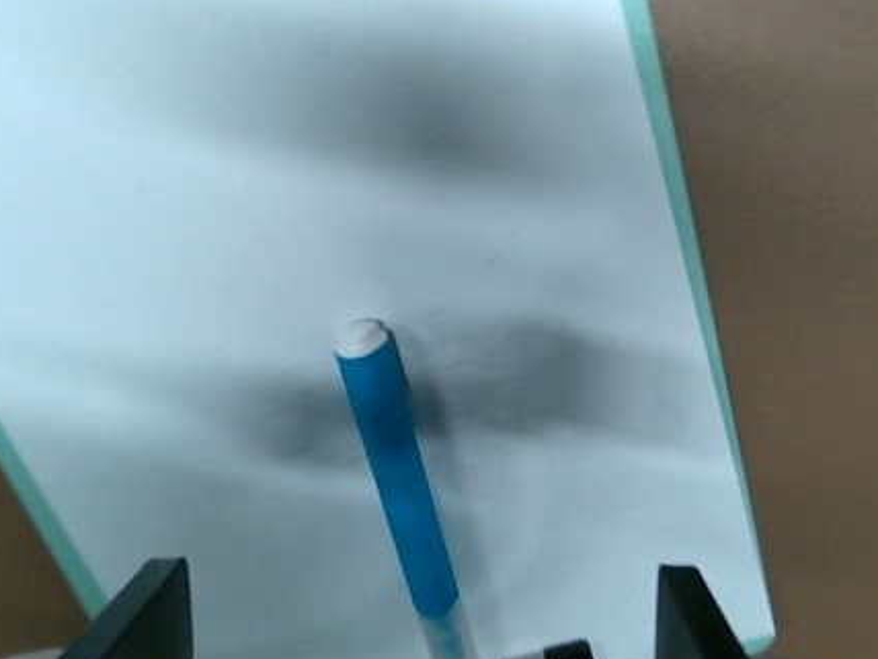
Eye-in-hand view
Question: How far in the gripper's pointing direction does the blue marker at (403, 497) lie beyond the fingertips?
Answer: The gripper's remaining advance to be level with the blue marker at (403, 497) is 2.7 inches.

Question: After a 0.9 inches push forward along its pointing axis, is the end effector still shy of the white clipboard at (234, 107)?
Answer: Yes

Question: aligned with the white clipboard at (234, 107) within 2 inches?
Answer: No

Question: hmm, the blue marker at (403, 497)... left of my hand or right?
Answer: Horizontally, the blue marker at (403, 497) is offset from the gripper to the left.

